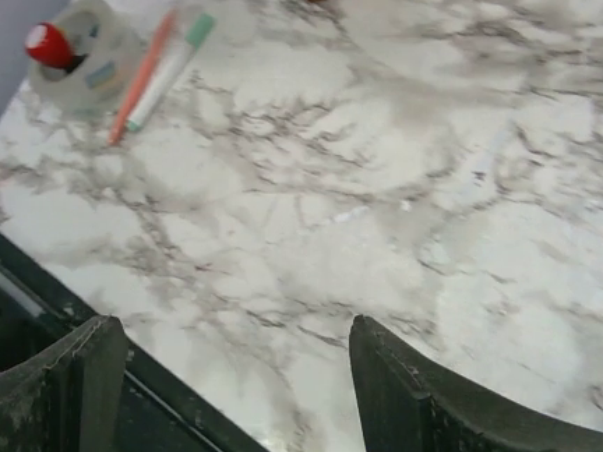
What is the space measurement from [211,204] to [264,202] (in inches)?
1.85

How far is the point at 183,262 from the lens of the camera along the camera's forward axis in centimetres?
41.3

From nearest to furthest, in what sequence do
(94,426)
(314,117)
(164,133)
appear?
(94,426) → (314,117) → (164,133)

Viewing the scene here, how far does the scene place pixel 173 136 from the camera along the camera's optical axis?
1.531ft

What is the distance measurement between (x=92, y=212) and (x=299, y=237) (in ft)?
0.689

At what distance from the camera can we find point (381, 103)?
1.276 ft

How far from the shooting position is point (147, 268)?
42.6cm

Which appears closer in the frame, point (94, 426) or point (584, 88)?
point (94, 426)

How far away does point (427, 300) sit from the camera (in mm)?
325

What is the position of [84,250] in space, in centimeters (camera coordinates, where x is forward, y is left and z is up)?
(46.4, 19.0, -2.1)

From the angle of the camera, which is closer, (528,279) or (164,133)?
(528,279)

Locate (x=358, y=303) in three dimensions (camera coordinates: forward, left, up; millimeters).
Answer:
(342, -35, -48)

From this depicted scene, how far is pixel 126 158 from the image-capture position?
48.3cm

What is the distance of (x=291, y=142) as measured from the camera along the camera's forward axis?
0.410m

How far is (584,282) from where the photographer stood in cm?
29.5

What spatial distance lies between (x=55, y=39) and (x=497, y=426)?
0.514m

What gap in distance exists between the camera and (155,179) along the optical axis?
0.457 metres

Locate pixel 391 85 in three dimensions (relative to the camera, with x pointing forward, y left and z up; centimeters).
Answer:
(39.1, -6.1, 9.7)

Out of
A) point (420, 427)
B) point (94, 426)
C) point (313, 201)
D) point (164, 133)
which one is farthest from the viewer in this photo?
point (164, 133)

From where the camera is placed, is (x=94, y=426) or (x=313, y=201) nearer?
(x=94, y=426)

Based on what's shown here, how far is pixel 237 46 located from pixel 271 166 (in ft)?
0.421

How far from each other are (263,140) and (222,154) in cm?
3.7

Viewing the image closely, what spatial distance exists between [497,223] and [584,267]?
5.0cm
